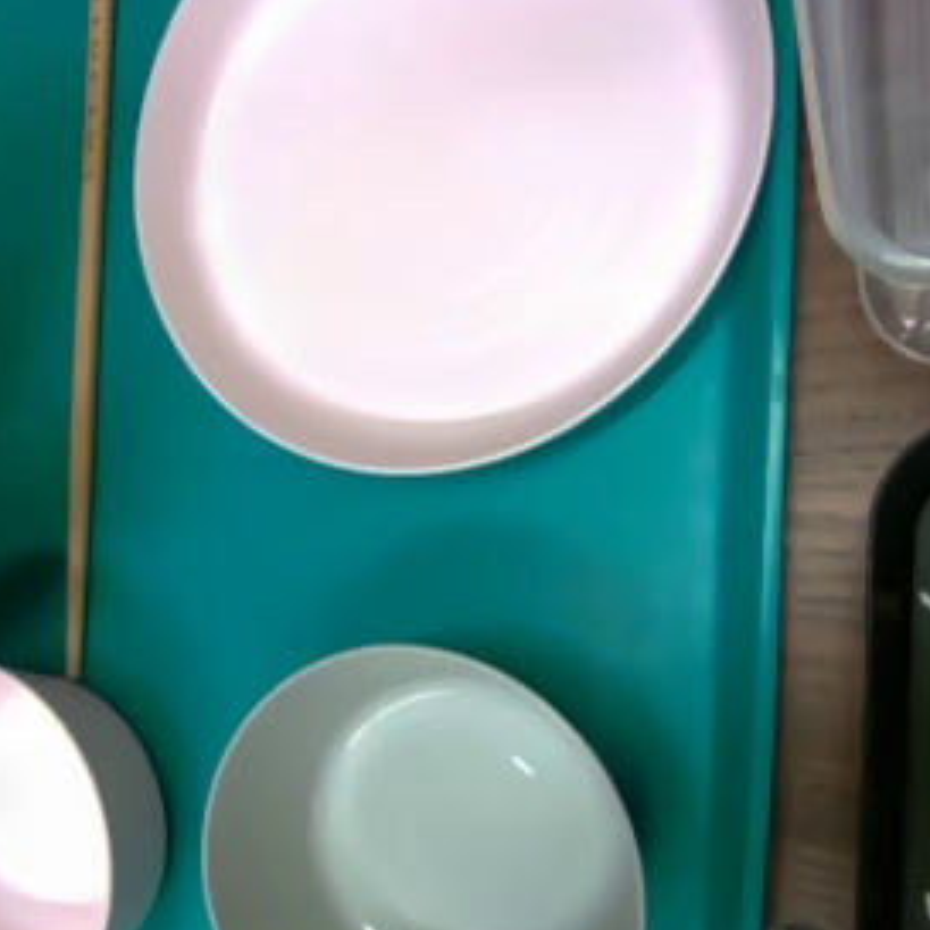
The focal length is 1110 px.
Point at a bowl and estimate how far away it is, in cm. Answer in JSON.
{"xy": [417, 839], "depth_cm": 32.2}
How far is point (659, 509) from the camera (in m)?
0.298
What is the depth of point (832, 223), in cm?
18.6
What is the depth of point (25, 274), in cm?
39.1
